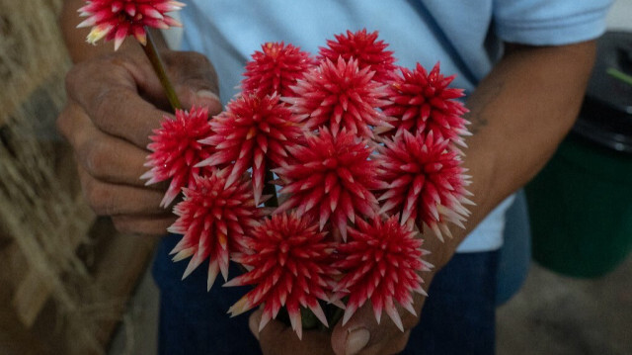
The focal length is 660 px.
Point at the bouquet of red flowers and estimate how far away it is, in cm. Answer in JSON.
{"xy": [322, 175], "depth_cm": 36.4}
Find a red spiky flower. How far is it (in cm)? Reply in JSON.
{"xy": [285, 269], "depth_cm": 38.1}
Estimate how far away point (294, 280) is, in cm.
38.4
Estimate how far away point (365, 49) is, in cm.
41.3
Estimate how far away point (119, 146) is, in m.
0.544
